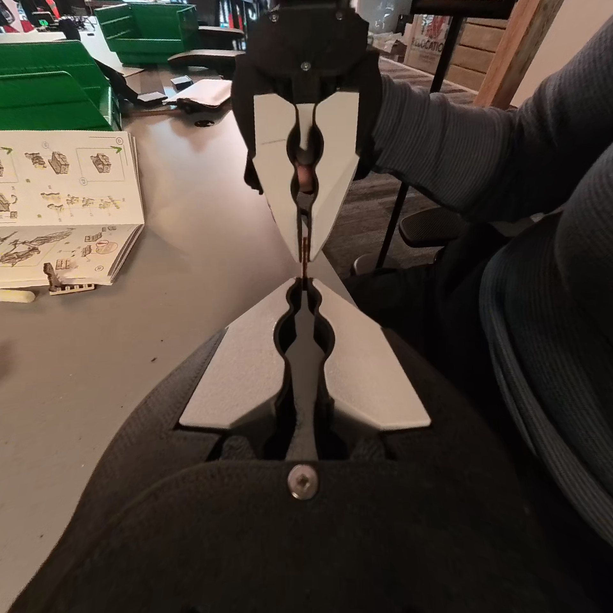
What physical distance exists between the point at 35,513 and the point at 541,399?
0.32 metres

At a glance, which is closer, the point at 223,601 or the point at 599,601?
the point at 223,601

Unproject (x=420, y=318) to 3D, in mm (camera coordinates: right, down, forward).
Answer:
(142, 15, 318)

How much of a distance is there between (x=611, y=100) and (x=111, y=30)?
111.6 centimetres

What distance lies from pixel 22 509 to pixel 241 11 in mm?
5872

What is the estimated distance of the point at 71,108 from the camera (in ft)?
0.95

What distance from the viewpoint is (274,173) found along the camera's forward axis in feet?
0.48

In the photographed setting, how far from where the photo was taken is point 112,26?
72.2 cm

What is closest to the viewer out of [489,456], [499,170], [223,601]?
[223,601]

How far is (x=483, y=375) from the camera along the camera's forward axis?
246 mm

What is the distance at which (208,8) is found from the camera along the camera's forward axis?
150.1cm

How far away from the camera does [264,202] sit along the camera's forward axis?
312 millimetres

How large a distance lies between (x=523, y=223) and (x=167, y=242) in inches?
18.62

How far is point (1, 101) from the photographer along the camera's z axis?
0.27 metres

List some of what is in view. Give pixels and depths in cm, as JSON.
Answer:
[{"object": "open instruction booklet", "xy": [66, 199], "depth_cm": 26.4}, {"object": "grey desk", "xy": [99, 331], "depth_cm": 19.4}]

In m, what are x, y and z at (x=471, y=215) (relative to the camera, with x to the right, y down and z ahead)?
(0.198, -0.109, 0.308)

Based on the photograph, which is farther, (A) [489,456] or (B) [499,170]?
(B) [499,170]

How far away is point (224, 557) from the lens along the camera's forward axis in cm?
4.1
